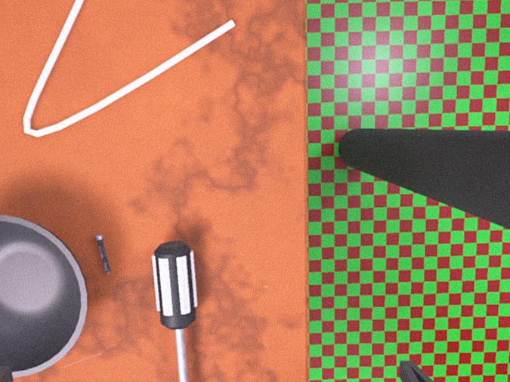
<question>By how much, and which way, is the screwdriver near column 176, row 295 off to the side of the gripper?</question>
<answer>2.6 centimeters to the left</answer>
<question>how should u move the fingers to reach the surface at column 180, row 32 (side, height, depth)</question>
<answer>2.3 centimeters to the left, 8.7 centimeters up and 15.3 centimeters forward</answer>
<question>Compute the distance between the fingertips and the bowl near column 26, row 296.</question>
<answer>17.7 centimeters</answer>
